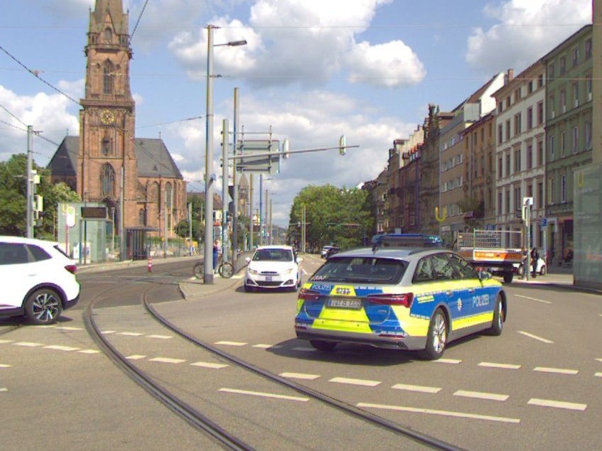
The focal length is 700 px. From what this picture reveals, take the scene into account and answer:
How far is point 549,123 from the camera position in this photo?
59399 millimetres

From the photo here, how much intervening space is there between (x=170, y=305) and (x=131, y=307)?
951 mm

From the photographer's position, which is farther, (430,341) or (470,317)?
(470,317)

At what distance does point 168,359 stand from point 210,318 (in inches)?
179

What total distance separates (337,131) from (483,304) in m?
22.0

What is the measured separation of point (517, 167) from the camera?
66.4 metres

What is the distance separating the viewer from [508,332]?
37.7 feet

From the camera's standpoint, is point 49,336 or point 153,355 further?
point 49,336

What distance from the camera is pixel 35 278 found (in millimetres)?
12888

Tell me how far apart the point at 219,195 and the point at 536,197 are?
38.8 meters

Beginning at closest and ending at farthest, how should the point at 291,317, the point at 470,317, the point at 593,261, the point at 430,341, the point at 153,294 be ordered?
the point at 291,317
the point at 430,341
the point at 470,317
the point at 153,294
the point at 593,261

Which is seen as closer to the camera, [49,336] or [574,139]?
[49,336]

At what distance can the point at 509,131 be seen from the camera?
69071 mm

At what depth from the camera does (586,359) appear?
354 inches

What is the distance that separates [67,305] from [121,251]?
144 ft

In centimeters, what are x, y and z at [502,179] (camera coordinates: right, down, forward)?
(2000, -442, 7140)

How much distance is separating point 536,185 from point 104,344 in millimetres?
56885

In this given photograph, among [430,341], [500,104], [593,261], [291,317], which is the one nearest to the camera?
[291,317]

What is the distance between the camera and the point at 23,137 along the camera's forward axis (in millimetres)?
35094

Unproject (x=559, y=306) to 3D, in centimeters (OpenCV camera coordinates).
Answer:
(576, 175, 1608)

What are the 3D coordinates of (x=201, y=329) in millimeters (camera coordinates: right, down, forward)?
(-1697, 1703, 11728)

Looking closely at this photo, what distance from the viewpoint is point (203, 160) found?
25172 mm

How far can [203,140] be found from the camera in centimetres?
2513
